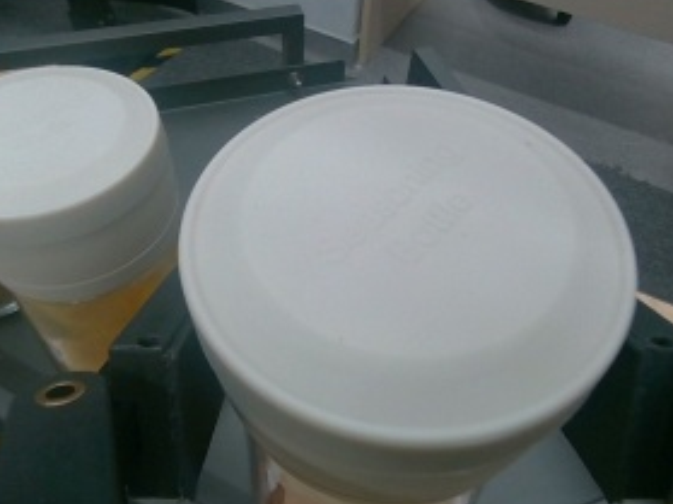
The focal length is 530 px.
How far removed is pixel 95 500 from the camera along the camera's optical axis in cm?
4.8

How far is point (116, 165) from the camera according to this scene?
0.115 meters

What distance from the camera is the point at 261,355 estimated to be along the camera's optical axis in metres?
0.051

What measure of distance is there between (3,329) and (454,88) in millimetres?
243

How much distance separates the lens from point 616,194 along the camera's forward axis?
136.2 cm

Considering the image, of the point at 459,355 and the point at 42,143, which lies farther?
the point at 42,143

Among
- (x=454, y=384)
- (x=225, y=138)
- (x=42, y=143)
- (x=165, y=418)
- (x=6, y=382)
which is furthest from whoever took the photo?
(x=225, y=138)

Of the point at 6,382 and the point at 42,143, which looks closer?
the point at 42,143

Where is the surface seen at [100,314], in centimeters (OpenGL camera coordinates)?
(-6.4, -1.7, -14.1)

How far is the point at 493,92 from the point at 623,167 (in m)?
0.438

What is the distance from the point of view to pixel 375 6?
5.062ft

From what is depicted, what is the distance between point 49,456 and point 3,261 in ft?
0.266

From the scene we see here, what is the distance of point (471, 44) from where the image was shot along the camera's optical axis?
1784mm

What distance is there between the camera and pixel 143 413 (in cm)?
7.0

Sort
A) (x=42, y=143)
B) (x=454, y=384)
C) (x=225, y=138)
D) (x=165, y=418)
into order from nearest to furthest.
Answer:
(x=454, y=384) < (x=165, y=418) < (x=42, y=143) < (x=225, y=138)

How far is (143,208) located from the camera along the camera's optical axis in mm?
122

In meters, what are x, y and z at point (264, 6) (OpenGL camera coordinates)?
(-0.230, 0.785, -1.669)

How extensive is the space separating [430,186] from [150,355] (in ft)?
0.136

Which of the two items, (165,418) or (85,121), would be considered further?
(85,121)

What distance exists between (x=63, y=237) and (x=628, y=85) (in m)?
1.938

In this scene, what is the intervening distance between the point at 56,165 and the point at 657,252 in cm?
139.6

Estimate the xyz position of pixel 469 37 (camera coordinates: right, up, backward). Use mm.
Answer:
(458, 742, -1811)

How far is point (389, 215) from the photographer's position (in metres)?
0.061
